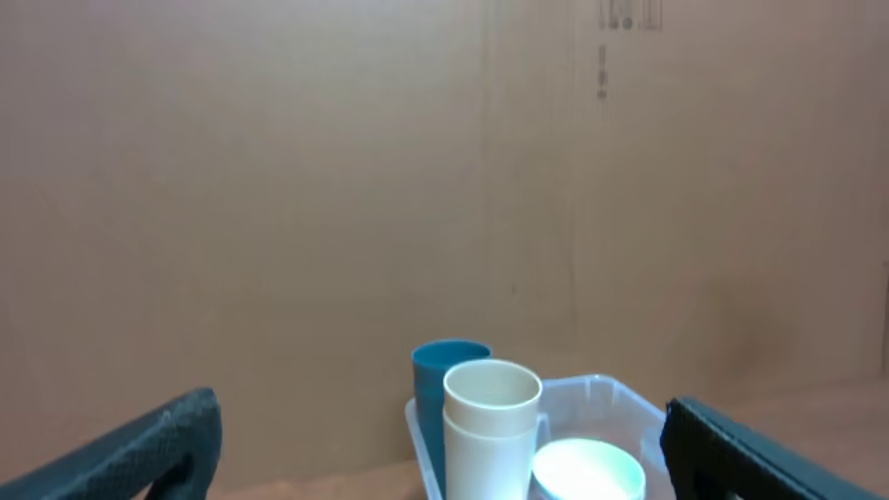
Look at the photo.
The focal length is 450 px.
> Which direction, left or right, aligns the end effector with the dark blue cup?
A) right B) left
B) left
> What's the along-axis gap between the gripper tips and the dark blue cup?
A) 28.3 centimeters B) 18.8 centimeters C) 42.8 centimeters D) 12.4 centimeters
A) 28.3 centimeters
